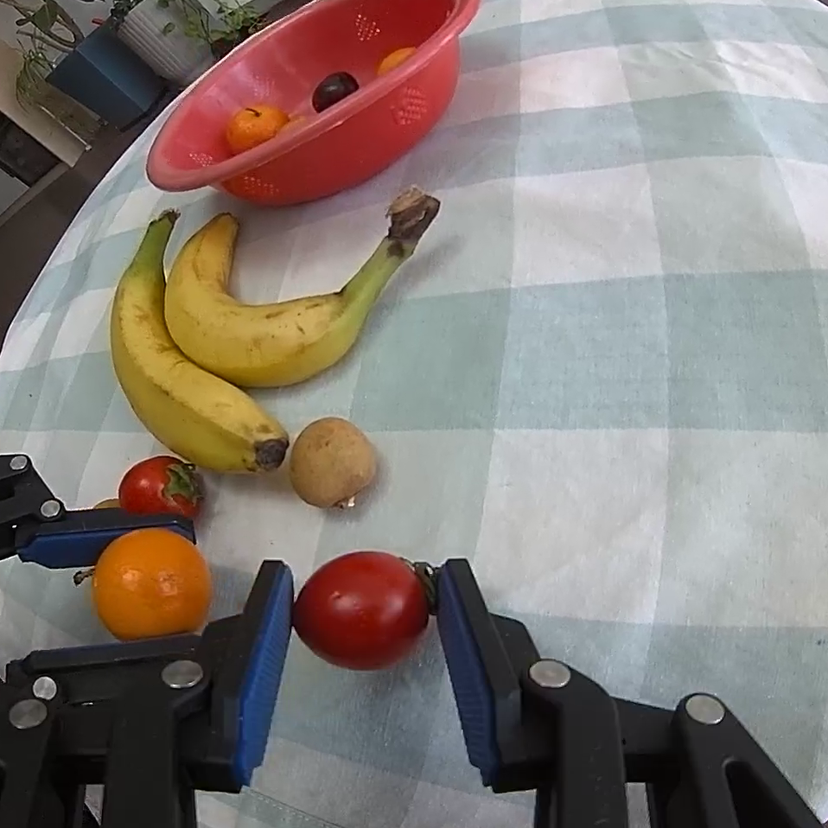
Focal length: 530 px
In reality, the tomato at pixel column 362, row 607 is 29 mm wide.
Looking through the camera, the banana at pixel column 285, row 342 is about 186 mm away.
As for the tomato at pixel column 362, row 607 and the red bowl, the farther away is the red bowl.
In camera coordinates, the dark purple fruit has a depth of 254 mm.
